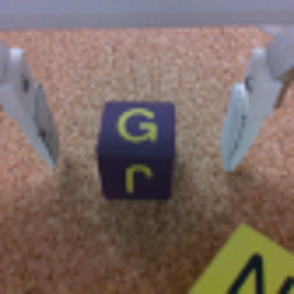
How wide is the purple block at 148,152 where the fingers would close on it? Tell me briefly.

Width-wise, the purple block at 148,152 comes in at 2.9cm.

How long is the purple block at 148,152 please? Answer in a sentence.

The real-world length of the purple block at 148,152 comes to approximately 4.3cm.

Q: distance between the purple block at 148,152 and the yellow block at 260,264? Answer in a sentence.

The real-world distance between the purple block at 148,152 and the yellow block at 260,264 is approximately 5.8cm.

